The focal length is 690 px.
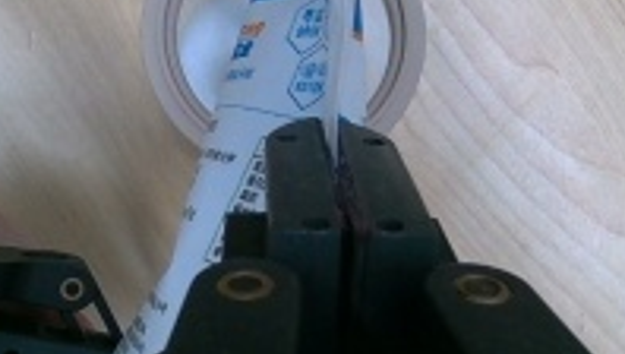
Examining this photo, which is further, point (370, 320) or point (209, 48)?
point (209, 48)

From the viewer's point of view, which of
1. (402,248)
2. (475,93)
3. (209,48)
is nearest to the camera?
(402,248)

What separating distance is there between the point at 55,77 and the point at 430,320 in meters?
0.235

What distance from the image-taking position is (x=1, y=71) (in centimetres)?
26.9

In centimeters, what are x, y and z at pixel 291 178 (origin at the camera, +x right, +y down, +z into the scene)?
(-0.3, 0.0, 9.4)

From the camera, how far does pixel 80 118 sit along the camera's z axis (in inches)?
10.71

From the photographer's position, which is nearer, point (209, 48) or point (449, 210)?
point (209, 48)

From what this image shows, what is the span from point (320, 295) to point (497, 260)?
0.728 feet

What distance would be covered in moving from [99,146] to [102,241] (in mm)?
38

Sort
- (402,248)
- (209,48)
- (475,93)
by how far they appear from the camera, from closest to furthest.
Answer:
(402,248) → (209,48) → (475,93)

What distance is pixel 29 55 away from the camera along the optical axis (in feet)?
0.885

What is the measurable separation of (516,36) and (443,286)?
238 mm

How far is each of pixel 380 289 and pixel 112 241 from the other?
211mm

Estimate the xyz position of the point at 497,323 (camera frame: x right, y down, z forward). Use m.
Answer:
(0.018, 0.015, 0.070)

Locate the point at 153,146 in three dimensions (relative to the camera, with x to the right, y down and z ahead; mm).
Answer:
(-65, -12, 275)

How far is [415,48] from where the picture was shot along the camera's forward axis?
193mm

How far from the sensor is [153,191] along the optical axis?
27.5 centimetres

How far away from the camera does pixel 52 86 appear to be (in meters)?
0.271

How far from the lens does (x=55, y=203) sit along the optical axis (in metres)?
0.271

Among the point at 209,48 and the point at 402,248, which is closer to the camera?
the point at 402,248

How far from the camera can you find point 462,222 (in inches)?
11.40

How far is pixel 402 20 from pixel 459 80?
4.06 inches

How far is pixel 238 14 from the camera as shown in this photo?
19.4 cm
